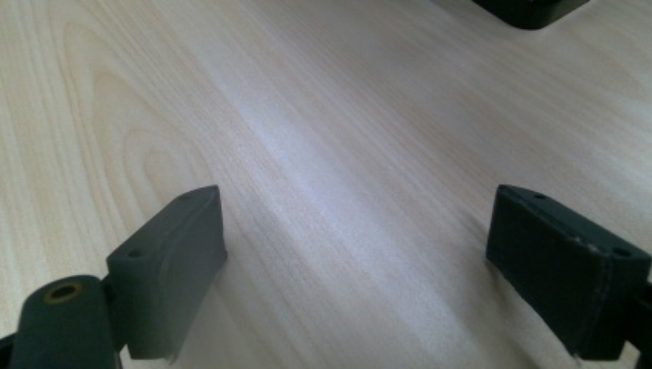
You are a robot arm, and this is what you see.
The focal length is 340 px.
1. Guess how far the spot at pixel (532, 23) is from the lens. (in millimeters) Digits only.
147
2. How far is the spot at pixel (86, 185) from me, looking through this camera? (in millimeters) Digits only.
115
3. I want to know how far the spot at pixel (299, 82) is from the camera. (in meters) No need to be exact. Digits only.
0.14
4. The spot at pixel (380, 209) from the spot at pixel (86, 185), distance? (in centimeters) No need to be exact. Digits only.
10
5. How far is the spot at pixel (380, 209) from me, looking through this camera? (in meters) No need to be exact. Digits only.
0.11
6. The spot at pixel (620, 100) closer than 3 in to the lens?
No.
